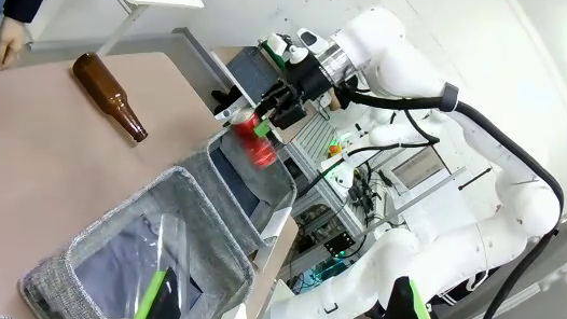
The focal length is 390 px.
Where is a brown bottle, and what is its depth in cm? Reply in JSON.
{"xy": [90, 69], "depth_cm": 67.2}
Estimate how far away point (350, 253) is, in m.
1.707
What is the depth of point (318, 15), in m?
2.617
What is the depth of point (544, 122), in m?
2.320
